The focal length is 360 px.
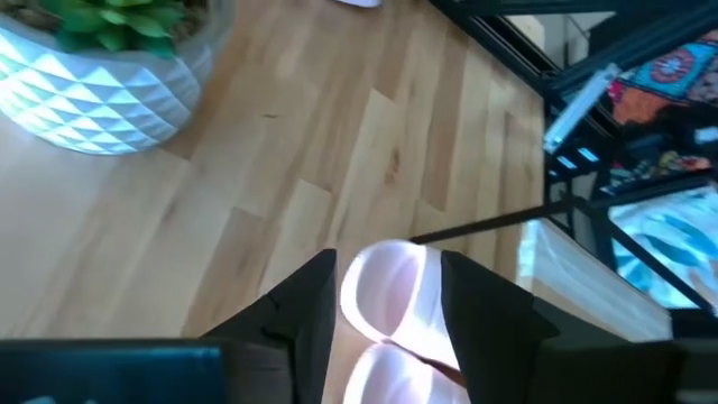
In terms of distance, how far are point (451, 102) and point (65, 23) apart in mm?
421

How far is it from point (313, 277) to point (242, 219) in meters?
0.231

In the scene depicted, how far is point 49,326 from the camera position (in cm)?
21.7

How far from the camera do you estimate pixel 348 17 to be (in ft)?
1.383

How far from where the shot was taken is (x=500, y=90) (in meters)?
0.561

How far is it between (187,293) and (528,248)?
0.245 metres

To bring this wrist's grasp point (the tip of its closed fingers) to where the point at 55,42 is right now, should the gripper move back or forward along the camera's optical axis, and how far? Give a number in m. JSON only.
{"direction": "forward", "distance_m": 0.039}

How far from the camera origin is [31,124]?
0.217 metres

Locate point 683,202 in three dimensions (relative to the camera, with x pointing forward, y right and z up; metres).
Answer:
(1.888, 1.694, 0.013)

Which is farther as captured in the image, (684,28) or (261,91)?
(684,28)

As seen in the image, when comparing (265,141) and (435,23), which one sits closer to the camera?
(265,141)

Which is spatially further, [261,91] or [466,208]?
[466,208]

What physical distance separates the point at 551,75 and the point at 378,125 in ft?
1.271

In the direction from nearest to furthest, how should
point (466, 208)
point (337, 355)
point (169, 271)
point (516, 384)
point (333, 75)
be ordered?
1. point (516, 384)
2. point (169, 271)
3. point (337, 355)
4. point (333, 75)
5. point (466, 208)

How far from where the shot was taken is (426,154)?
0.435 metres

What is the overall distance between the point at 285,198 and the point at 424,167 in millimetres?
180

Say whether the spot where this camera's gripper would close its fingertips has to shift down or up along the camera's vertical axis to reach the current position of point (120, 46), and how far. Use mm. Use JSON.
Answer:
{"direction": "up", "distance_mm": 89}

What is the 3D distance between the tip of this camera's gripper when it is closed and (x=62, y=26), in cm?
16.9

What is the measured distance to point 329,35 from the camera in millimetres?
399

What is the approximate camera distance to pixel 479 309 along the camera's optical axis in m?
0.078

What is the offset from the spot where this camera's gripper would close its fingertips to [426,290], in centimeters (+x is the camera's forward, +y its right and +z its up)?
(20.7, 4.7, -5.5)

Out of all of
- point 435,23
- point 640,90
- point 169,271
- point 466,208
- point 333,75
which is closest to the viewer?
point 169,271

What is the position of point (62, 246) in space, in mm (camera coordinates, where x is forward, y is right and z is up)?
(230, -191, -26)

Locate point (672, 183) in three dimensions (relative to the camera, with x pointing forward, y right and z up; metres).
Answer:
(1.901, 1.647, 0.115)

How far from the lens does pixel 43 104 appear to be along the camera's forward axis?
0.615ft

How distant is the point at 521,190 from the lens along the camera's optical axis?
0.520 metres

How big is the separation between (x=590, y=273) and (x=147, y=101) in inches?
12.68
